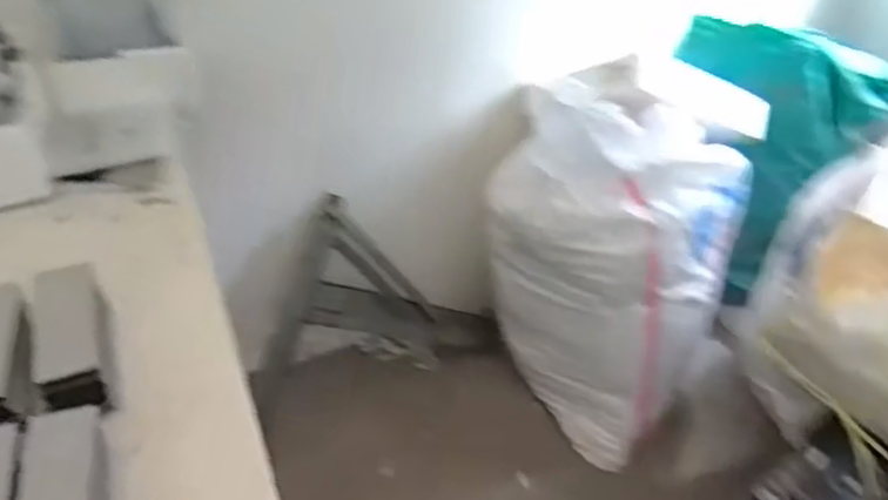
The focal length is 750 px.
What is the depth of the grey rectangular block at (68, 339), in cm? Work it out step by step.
Opposite edges: (66, 267), (75, 406)
Actual span ~ 13.9 cm
Span in the image = sqrt((75 - 66)**2 + (406 - 267)**2) = 139 px
Depth = focal length * actual span / span in the image = 750 * 13.9 / 139 = 75.0 cm
